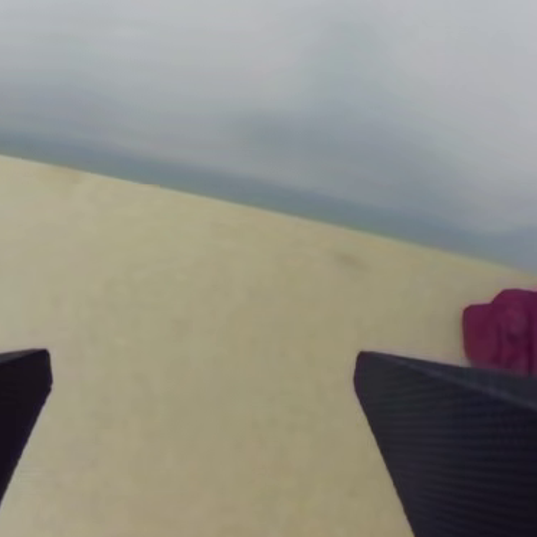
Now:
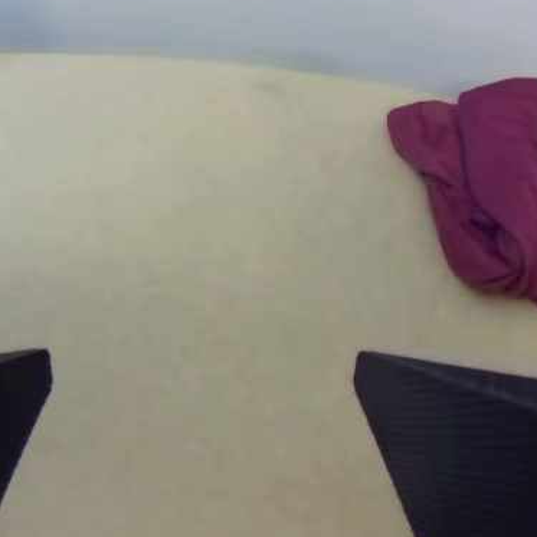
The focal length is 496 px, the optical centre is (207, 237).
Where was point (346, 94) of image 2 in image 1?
[430, 277]
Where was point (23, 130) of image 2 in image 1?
[99, 308]
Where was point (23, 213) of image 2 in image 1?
[108, 425]
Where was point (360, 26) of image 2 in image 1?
[447, 173]
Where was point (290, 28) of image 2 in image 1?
[375, 168]
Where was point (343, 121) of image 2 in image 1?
[425, 319]
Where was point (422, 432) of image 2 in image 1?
on the gripper
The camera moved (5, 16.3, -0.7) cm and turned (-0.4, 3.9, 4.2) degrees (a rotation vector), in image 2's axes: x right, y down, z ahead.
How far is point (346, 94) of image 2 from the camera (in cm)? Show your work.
In image 1: (430, 277)
Lens distortion: too large to triangulate
Depth ≈ 46.5 cm
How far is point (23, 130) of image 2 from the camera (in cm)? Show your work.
In image 1: (99, 308)
Lens distortion: too large to triangulate
Depth ≈ 42.0 cm
